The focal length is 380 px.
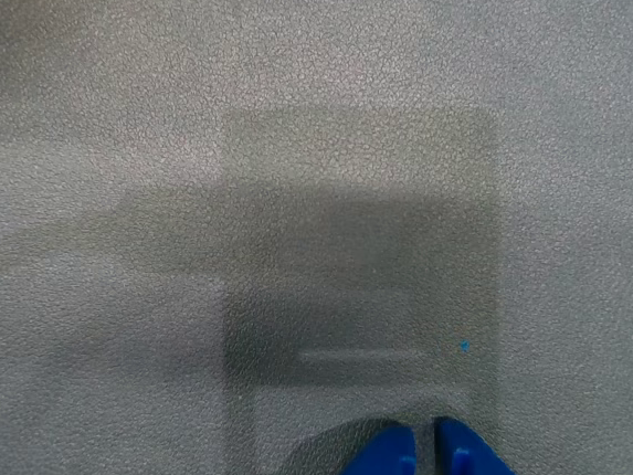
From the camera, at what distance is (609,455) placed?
0.213 feet

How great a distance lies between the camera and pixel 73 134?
62 millimetres

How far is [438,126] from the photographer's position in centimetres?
6.3

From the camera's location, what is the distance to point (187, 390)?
6.4 cm

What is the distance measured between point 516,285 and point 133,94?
70 millimetres

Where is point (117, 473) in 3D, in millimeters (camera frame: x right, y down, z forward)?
(-33, 39, 64)

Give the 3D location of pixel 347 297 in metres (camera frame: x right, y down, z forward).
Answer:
(0.005, 0.010, 0.063)

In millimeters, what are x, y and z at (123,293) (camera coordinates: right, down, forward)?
(-31, 9, 63)

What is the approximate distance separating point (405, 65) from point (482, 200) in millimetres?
25

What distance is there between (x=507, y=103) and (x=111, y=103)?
64 mm

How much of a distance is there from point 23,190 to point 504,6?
8.3cm

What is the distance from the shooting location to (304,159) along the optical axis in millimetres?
62

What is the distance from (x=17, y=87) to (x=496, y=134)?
7.7 cm

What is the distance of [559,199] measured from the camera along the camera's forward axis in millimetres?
63

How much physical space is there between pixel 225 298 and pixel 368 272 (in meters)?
0.024

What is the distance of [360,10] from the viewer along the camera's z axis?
0.062 m

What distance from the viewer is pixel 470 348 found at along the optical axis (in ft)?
0.210

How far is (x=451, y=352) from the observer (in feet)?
0.210
